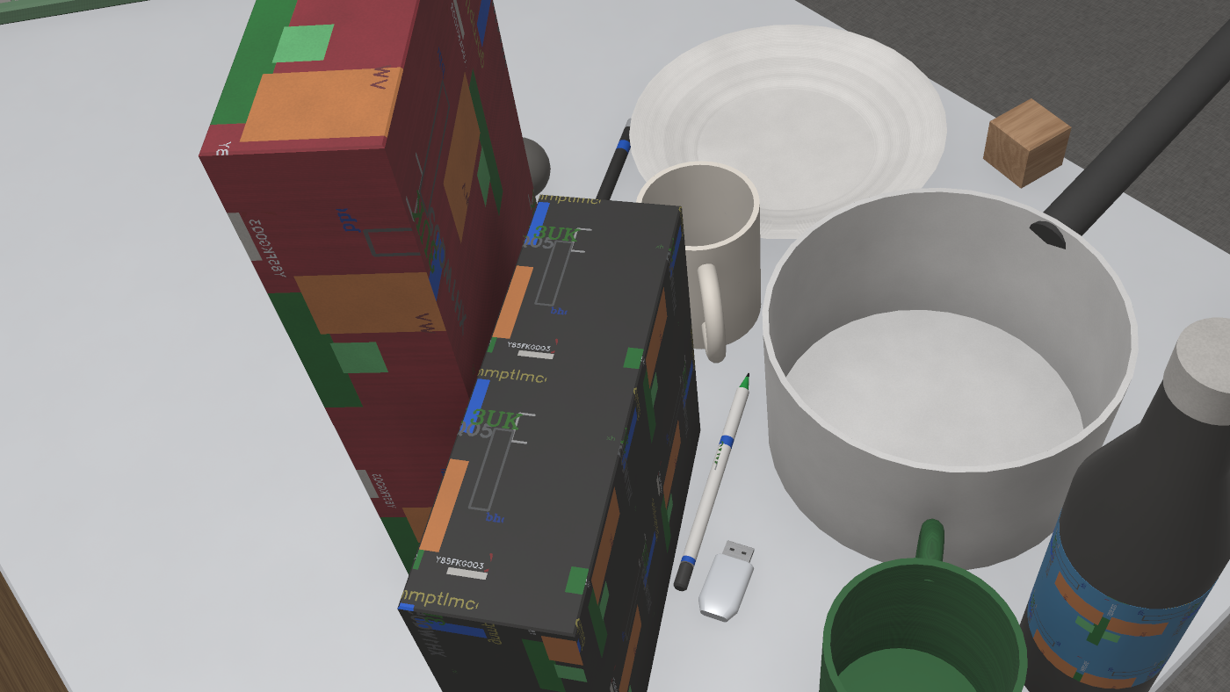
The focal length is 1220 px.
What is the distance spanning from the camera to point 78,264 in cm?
78.8

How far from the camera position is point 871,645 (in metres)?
0.56

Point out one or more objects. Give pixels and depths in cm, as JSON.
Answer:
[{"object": "mug", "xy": [720, 264], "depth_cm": 64.0}, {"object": "box", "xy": [567, 464], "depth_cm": 44.9}]

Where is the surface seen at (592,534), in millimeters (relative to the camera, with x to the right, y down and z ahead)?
(-8, 66, 430)

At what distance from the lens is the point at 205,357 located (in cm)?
72.8

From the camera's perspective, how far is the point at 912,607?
536 mm

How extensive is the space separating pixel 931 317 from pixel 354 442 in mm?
341

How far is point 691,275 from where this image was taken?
2.115 feet

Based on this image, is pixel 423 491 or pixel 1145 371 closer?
pixel 423 491

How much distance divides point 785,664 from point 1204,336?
0.27 m

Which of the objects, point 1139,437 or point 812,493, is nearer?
point 1139,437

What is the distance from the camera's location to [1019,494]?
1.775 feet

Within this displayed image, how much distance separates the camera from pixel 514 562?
42.6cm

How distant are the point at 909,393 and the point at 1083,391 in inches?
3.43

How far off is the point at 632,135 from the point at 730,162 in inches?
2.55

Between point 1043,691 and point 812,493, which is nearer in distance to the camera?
point 1043,691

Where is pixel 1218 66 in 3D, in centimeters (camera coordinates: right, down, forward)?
(30.8, -14.3, 62.5)

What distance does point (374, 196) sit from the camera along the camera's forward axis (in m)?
0.39
